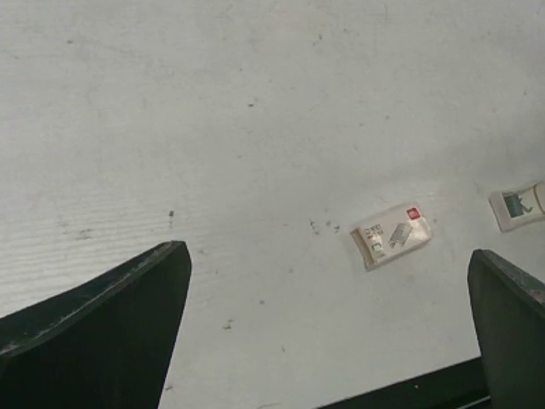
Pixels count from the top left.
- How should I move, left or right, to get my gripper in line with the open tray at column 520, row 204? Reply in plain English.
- The open tray at column 520, row 204 lies to the gripper's right.
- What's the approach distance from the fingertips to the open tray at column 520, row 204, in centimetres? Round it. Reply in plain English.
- The open tray at column 520, row 204 lies ahead of the gripper tips, along the gripper axis, by 20 centimeters.
